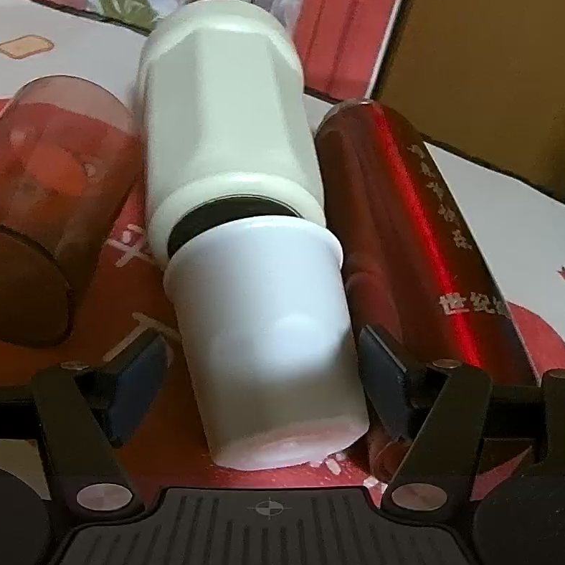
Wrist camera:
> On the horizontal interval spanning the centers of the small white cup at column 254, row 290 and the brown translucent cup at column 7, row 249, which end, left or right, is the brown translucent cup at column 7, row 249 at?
Left.
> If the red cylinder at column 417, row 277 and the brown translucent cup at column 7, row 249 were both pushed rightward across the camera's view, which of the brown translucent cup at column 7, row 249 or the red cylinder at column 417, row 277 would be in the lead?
The red cylinder.
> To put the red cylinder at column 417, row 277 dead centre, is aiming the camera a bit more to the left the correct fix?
No.
